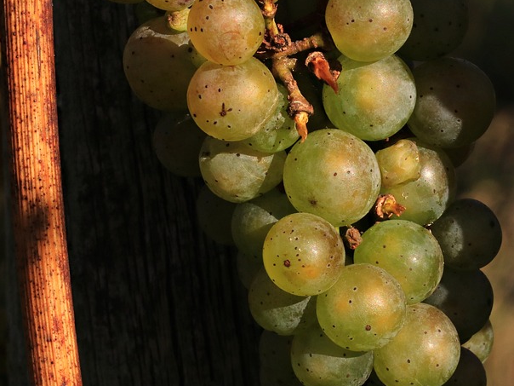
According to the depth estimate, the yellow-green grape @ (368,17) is 23 centimetres from the camera.
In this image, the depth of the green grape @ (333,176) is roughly 23 centimetres.
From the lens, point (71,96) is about 27 centimetres away.
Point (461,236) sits 25 centimetres from the camera.
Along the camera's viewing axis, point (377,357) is 24 centimetres out.
